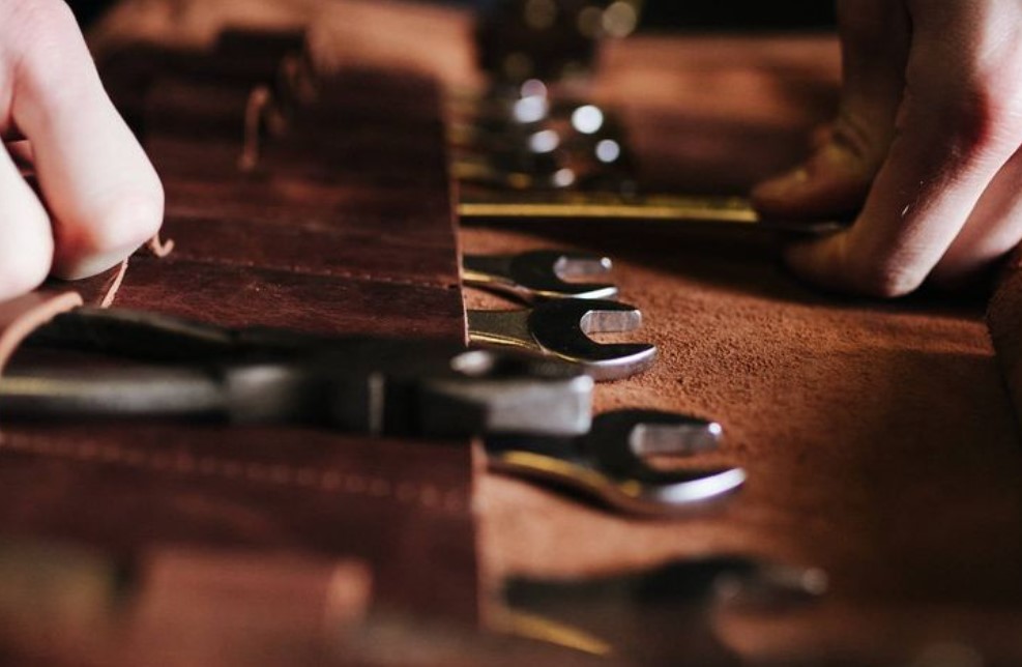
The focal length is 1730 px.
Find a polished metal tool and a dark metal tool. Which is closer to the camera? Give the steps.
Polished metal tool: pixel (625, 210), depth ~ 45.2 cm
Dark metal tool: pixel (624, 460), depth ~ 31.4 cm
Comparison: 31.4 < 45.2
Closer to the camera: dark metal tool
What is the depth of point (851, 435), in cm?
33.9
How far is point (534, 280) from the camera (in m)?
0.396
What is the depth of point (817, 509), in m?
0.316
